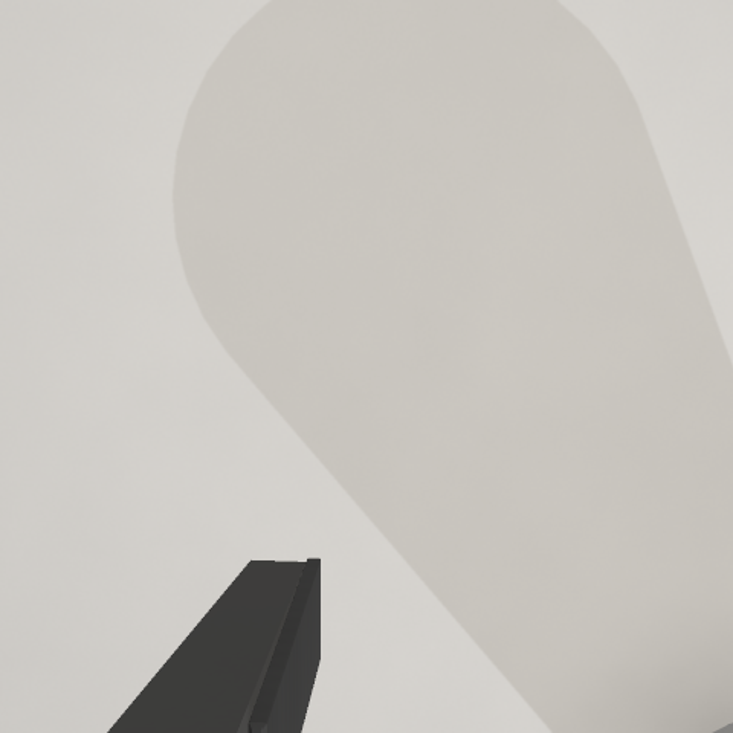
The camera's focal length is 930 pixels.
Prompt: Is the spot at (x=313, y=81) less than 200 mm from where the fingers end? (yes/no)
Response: Yes.

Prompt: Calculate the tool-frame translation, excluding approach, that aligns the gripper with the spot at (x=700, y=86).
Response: Right 26 mm, up 73 mm.

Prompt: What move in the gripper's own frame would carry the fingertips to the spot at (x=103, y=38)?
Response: Left 95 mm, up 82 mm, forward 85 mm.

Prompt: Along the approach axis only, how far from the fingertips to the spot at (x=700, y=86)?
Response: 91 mm.

